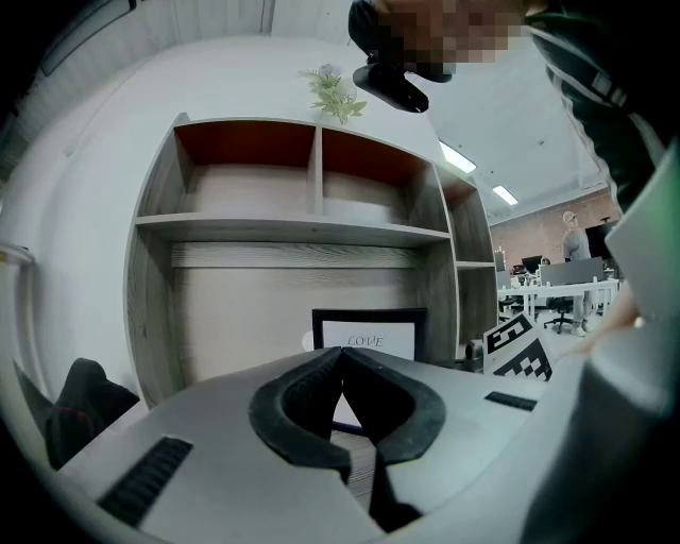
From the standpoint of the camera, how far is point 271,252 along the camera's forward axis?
13.05 inches

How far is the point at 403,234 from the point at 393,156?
0.225m

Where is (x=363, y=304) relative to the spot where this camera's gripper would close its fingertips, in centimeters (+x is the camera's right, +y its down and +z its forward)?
(5.2, 3.7, 28.8)

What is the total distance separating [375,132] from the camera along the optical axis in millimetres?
482

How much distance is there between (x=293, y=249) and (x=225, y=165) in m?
0.301

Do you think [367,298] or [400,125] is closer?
[367,298]

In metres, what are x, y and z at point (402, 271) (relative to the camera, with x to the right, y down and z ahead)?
(0.177, 0.008, 0.441)

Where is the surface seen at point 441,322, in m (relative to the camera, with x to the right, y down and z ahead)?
(0.253, 0.135, 0.351)

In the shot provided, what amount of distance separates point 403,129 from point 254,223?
0.746 m

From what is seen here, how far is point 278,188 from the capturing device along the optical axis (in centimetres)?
36.6

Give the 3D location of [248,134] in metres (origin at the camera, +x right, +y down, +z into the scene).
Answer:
(-0.197, -0.289, 0.256)

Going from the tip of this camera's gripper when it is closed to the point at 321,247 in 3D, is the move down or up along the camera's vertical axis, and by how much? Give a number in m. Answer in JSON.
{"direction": "up", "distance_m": 0.103}

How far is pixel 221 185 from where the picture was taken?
319 millimetres

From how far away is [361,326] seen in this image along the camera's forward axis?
21.1 cm

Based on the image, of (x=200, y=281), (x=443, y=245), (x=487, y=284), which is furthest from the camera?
(x=487, y=284)

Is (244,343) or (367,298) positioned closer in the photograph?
(244,343)

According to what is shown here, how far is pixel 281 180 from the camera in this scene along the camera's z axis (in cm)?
36.9

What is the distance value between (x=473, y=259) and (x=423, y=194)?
1.041 ft

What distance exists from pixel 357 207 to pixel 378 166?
5.26 inches

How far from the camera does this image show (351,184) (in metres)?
0.429

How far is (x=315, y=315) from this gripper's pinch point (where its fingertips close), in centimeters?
13.6

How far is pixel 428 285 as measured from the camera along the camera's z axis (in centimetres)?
40.0

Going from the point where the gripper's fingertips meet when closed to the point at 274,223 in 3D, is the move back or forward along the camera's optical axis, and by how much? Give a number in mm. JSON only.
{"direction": "forward", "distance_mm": 125}

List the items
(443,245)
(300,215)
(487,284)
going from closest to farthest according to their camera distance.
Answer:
(300,215) → (443,245) → (487,284)

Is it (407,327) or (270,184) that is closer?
(407,327)

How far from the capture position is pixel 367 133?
468 millimetres

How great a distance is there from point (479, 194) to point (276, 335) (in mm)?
778
